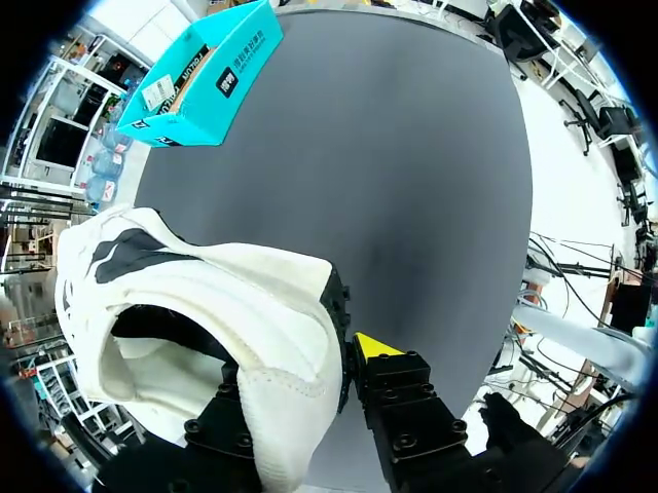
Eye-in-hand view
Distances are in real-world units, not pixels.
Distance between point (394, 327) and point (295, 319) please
~0.319 metres
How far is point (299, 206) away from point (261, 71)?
~0.386 metres
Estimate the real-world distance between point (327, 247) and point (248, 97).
~0.394 metres
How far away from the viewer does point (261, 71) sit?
~0.379 metres
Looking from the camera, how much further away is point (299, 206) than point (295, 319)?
~0.288 metres
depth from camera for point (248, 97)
~0.382 metres
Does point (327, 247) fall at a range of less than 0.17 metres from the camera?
no
